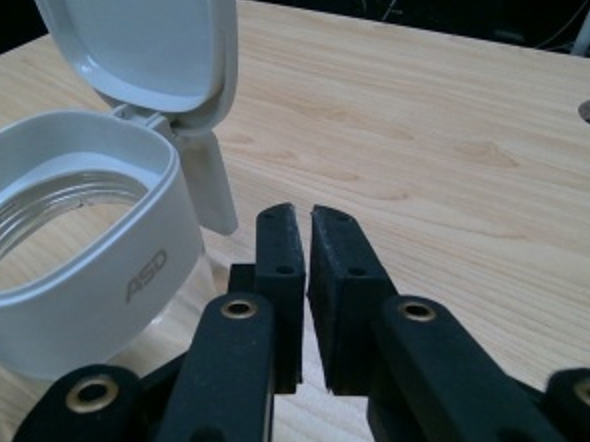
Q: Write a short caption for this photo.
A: Black gripper beside an open-lidded container
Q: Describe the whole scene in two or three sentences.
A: A black two-fingered gripper reaches over a light wood-grain table, with its fingertips close together and nothing visibly held between them. To the left stands a pale grey and clear container with its hinged lid flipped open and the letters ASD on its side. The background beyond the table edge is dark.
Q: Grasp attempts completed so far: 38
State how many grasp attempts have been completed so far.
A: 38 grasp attempts
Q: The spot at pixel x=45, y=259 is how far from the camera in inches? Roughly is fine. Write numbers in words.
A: nine inches
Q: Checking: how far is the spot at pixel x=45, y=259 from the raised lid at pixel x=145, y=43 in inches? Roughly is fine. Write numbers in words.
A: six inches
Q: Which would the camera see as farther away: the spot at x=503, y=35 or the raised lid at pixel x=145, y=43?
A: the spot at x=503, y=35
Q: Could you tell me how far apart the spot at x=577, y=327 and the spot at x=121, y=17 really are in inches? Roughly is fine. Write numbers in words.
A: nine inches
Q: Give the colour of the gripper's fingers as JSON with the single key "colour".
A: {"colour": "black"}
